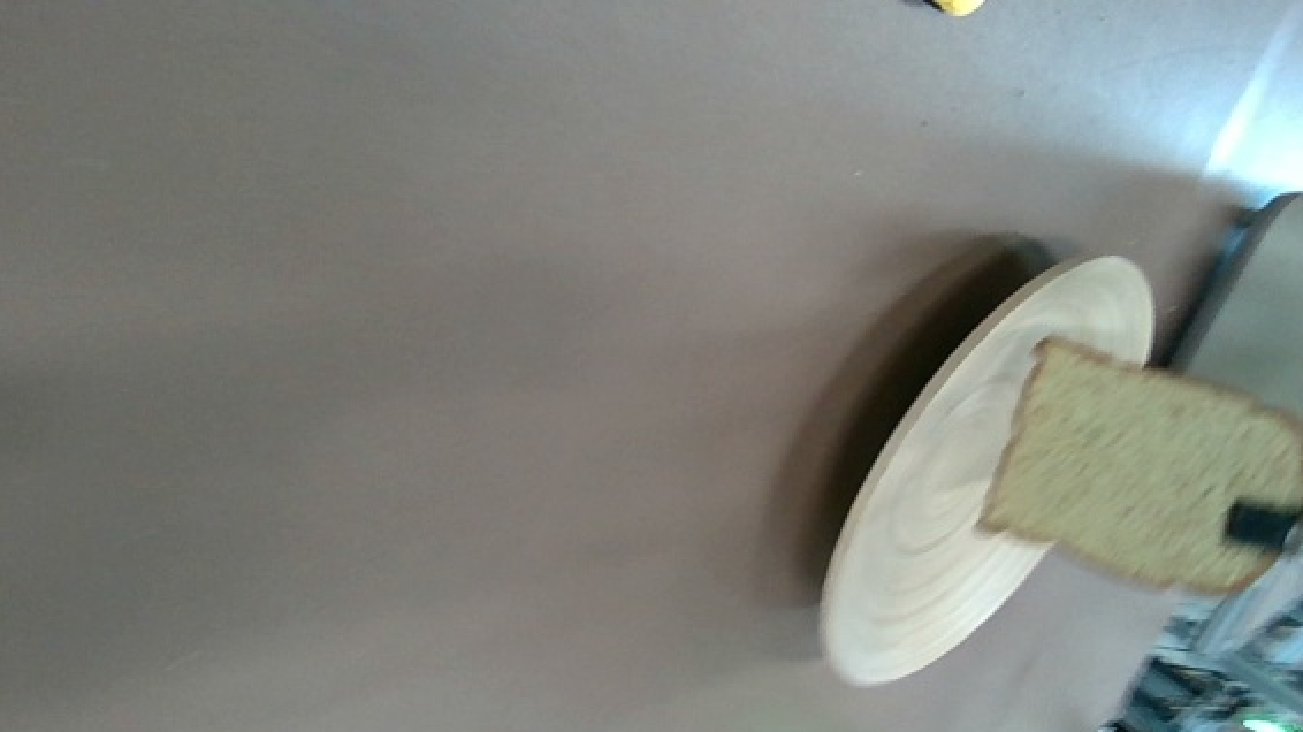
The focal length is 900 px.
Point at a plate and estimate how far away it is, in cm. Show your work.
Position in the image: (915, 581)
Edge pixels: (861, 685), (1098, 258)
Size in pixels = √((1098 − 861)² + (685 − 258)²) = 488 px
Actual size ≈ 29.0 cm
Depth = focal length × actual size / size in pixels = 900 × 29.0 / 488 = 53.5 cm
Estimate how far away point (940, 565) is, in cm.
61.1
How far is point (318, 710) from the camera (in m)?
0.339
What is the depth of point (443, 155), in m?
0.261
